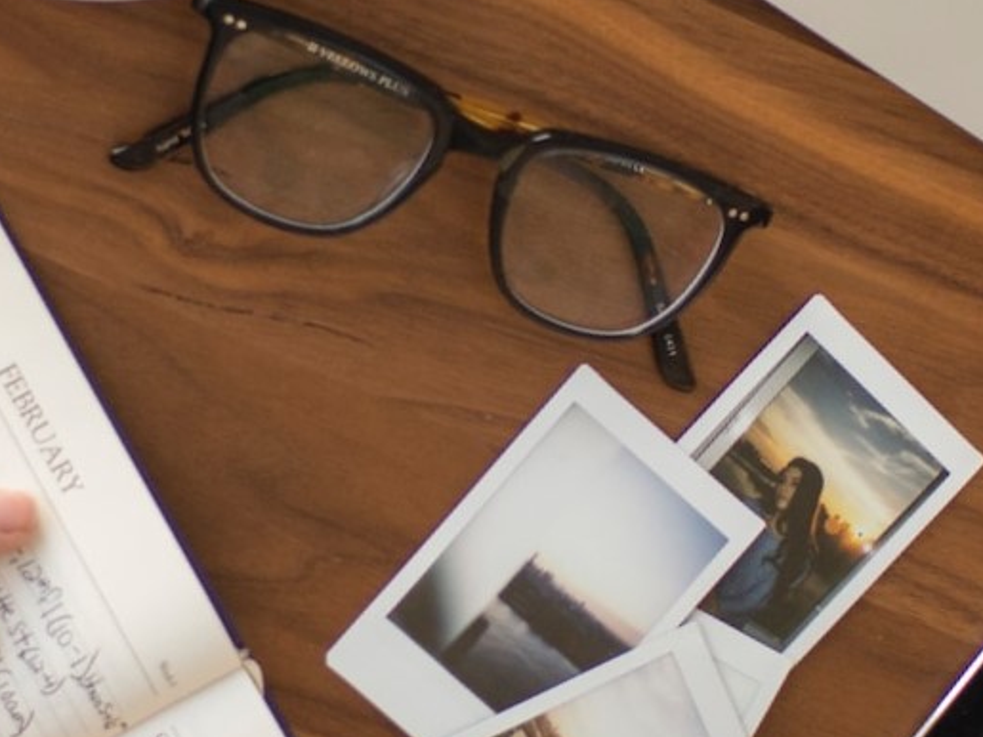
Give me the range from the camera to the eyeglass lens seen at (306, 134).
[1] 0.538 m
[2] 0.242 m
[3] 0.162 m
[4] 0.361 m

1

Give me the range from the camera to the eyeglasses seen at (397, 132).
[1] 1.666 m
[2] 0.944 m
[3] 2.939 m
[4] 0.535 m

4

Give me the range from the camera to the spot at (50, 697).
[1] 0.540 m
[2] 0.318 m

1

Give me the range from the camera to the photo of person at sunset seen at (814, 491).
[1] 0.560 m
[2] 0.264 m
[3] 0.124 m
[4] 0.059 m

1

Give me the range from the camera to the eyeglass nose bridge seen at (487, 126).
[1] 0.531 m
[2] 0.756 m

1

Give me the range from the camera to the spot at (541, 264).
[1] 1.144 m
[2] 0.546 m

2

